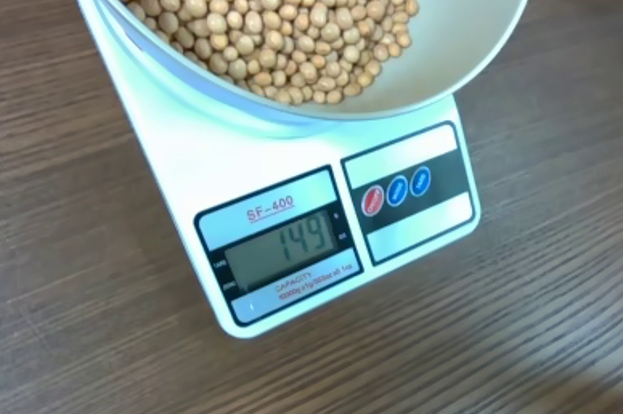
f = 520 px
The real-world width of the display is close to 21 millimeters.
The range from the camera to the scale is 243 millimeters.
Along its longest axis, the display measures 49 millimeters.
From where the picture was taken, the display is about 240 millimeters away.
